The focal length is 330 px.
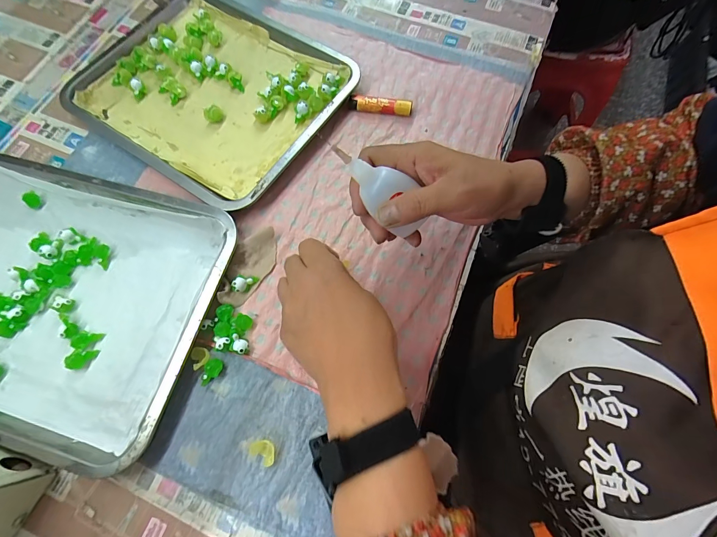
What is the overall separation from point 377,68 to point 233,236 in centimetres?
29.9

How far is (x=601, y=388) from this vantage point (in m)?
0.228

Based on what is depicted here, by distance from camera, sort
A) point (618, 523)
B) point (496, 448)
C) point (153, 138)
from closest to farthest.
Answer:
point (618, 523) < point (496, 448) < point (153, 138)

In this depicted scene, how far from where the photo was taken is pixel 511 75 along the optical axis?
44.3 centimetres

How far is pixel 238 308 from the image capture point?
34.3 centimetres

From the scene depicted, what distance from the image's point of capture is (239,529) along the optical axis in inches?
11.07

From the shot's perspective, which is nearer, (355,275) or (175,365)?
(175,365)

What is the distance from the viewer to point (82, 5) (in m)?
0.497

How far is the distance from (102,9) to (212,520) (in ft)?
2.246

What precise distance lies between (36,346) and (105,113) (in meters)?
0.293

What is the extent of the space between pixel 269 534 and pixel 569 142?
1.461 feet

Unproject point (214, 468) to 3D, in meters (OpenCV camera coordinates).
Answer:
(-0.127, 0.178, 0.296)

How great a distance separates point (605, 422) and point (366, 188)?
0.766ft

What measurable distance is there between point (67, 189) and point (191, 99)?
183 mm

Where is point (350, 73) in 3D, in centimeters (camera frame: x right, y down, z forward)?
(-1.0, -24.7, 42.3)

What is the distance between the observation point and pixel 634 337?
0.215 meters

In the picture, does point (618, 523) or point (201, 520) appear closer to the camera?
point (618, 523)

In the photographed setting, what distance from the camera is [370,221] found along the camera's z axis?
29.5cm

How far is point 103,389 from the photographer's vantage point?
0.316m

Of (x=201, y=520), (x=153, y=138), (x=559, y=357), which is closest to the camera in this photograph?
(x=559, y=357)

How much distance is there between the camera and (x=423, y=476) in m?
0.197

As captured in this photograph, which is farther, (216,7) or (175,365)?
(216,7)

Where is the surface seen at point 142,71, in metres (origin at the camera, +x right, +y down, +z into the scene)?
(-0.293, -0.267, 0.452)
